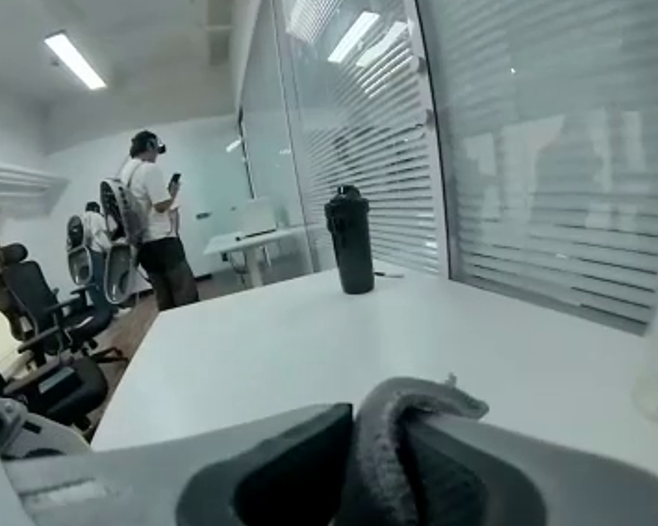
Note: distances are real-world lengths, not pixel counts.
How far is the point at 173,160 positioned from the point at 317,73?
12.079 feet

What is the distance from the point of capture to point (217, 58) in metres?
3.765

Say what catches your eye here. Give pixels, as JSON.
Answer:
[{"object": "folded cloth", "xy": [384, 499]}]

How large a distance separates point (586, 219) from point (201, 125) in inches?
186.01

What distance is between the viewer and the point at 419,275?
625mm

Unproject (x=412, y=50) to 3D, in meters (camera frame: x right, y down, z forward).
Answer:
(0.164, -0.447, 0.490)

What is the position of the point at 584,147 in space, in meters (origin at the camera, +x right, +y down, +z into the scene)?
(0.331, -0.158, 0.267)

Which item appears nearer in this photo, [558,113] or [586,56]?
[586,56]

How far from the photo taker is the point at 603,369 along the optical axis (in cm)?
20.3

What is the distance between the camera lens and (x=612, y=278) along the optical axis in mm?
269

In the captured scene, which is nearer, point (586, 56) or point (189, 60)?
point (586, 56)

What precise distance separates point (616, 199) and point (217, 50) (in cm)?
502.0

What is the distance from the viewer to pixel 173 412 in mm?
287

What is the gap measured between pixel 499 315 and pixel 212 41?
483.2cm

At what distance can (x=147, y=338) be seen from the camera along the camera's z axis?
0.513 meters

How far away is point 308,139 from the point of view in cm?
126.6

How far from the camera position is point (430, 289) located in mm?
523
